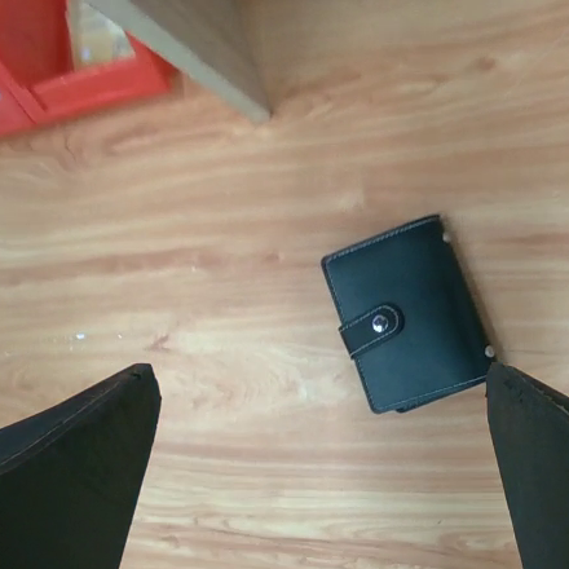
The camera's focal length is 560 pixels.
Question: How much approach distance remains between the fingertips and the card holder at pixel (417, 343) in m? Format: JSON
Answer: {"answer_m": 0.11}

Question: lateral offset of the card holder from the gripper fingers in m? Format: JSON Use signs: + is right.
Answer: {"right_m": 0.06}

